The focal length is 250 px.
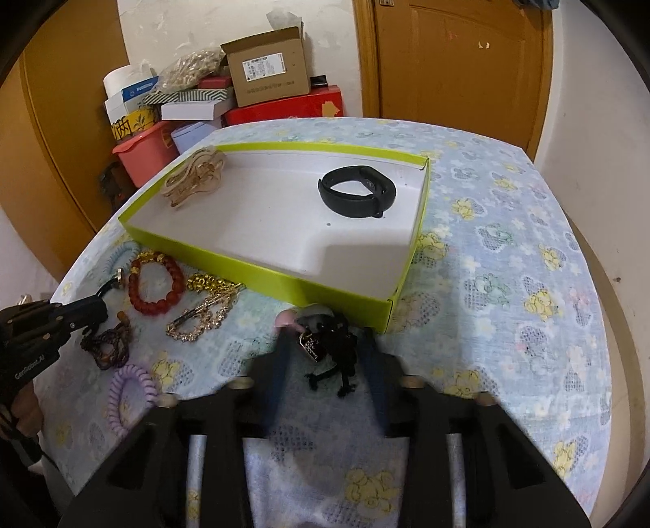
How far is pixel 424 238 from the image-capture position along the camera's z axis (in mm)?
169

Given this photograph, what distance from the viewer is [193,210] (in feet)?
0.75

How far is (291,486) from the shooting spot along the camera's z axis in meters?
0.08

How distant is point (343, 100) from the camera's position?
0.80 m

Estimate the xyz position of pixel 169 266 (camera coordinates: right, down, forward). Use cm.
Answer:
(-12.5, -0.5, 17.8)

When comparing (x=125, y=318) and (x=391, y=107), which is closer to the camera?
(x=125, y=318)

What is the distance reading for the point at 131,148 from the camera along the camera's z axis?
1.938 ft

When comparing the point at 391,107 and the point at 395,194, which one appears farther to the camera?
the point at 391,107

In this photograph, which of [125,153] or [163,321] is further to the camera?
[125,153]

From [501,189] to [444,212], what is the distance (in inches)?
3.72

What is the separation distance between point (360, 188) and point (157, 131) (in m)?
0.83

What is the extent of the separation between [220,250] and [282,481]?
16.4 centimetres

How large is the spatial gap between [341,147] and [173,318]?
0.20 meters

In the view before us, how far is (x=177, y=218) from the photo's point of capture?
225mm

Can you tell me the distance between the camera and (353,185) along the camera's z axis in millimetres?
216

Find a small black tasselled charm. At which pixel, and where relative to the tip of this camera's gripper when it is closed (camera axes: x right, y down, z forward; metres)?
[337, 353], offset (0.006, 0.002, -0.015)

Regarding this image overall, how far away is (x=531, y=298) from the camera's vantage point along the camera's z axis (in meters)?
0.12

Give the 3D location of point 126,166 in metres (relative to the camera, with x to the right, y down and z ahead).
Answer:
(-0.719, -0.389, 0.648)

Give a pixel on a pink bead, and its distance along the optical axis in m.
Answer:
(287, 319), 0.129 m
